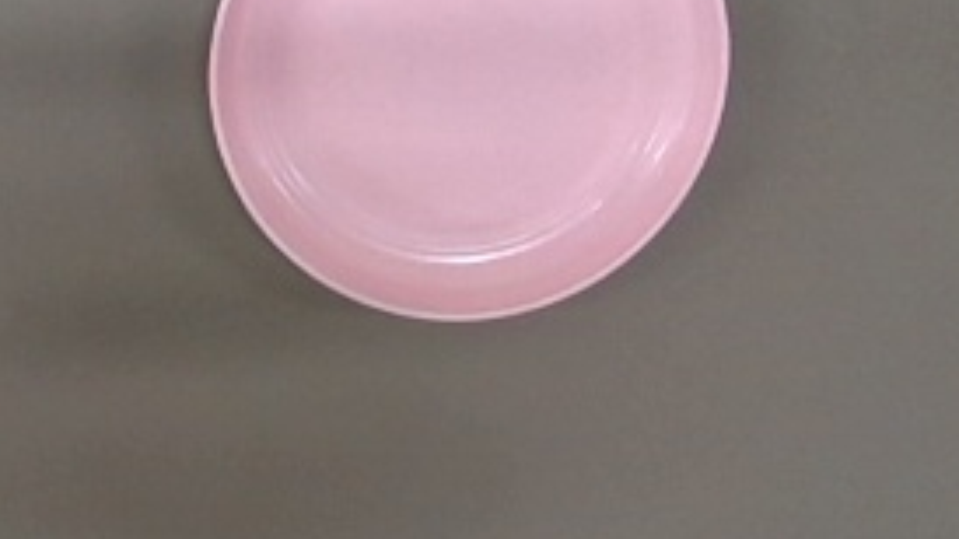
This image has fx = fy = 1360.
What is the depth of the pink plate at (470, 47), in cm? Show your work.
True span: about 19.9 cm
Opposite edges: (211, 64), (726, 64)
Span in pixels = 726 - 211 = 515 px
Distance = focal length * true span / span in pixels = 1360 * 19.9 / 515 = 52.6 cm
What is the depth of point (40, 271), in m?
0.570
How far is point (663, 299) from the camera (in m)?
0.580
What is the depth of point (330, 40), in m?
0.531
